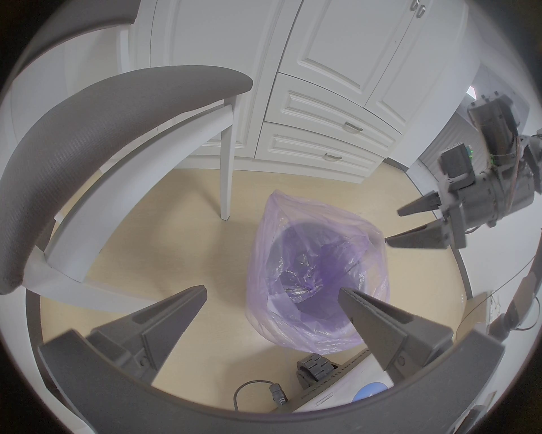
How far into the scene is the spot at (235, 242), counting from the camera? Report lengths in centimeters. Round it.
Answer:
about 49 cm
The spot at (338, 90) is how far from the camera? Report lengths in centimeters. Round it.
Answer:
about 41 cm
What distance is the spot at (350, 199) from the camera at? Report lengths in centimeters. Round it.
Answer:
about 81 cm
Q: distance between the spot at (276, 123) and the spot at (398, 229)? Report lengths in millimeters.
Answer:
about 1030 mm
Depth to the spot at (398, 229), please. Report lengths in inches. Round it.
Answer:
about 32 in
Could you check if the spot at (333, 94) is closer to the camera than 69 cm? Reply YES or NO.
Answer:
YES
